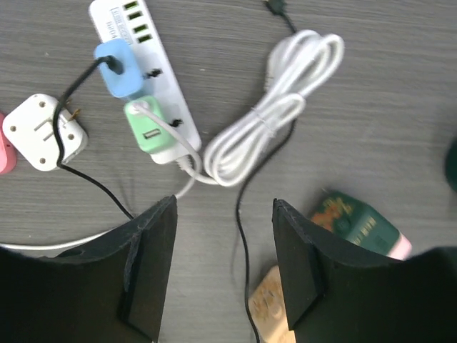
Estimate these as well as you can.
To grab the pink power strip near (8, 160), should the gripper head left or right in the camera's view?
left
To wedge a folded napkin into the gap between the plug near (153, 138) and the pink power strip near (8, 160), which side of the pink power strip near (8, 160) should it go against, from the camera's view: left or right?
right
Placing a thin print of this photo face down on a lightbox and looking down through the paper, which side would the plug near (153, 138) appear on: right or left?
right
